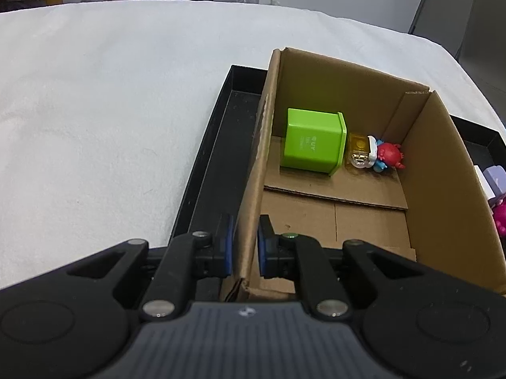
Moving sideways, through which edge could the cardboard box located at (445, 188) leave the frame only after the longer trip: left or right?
Left.
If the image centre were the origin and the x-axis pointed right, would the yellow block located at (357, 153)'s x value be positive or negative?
Positive.
